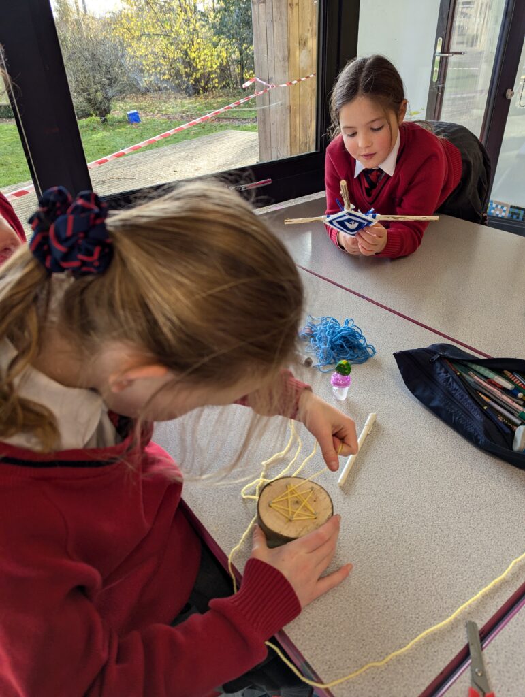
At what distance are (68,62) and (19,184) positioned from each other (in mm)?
359

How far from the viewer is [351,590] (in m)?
0.60

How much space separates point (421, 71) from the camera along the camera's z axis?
2.75 m

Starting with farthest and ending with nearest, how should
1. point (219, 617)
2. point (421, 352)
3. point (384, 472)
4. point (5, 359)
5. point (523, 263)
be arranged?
point (523, 263), point (421, 352), point (384, 472), point (219, 617), point (5, 359)

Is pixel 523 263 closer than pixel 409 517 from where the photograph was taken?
No

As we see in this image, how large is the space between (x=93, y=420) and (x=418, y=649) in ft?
1.47

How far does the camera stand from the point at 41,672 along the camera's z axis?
0.46m

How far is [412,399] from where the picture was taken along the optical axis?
0.90 m

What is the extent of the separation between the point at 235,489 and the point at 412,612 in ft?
0.96

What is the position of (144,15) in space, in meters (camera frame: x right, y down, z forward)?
(-0.34, -0.97, 1.40)

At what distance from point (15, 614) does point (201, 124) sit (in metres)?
1.60

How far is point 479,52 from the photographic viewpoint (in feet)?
9.16

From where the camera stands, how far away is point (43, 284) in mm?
468

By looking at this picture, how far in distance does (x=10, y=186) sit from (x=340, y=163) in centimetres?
102

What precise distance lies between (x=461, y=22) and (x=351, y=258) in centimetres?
211

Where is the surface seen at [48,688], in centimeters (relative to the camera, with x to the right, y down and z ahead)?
(-21, 33, 47)

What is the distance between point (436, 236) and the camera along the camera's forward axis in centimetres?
153

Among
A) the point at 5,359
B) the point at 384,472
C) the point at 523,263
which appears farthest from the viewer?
the point at 523,263

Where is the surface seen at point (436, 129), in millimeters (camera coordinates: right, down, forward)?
(648, -814, 1780)

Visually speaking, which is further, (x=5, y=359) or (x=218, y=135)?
(x=218, y=135)

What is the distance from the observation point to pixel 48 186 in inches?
54.6

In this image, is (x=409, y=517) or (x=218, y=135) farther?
(x=218, y=135)

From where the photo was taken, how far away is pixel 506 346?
1.01 metres
